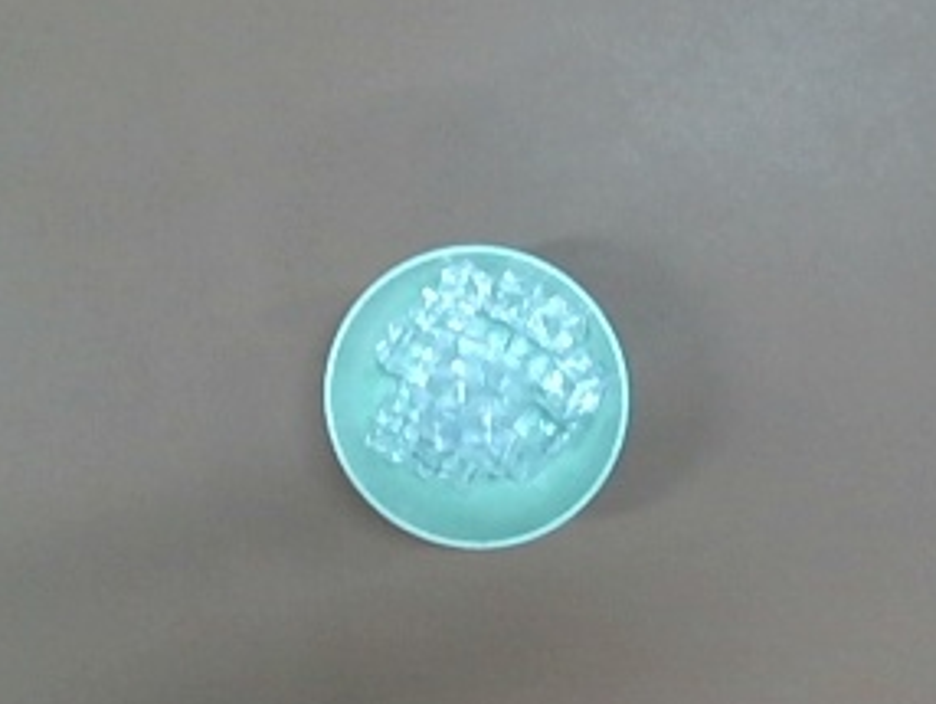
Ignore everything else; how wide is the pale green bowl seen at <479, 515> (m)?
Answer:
0.134m
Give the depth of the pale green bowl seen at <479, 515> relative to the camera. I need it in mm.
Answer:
587mm
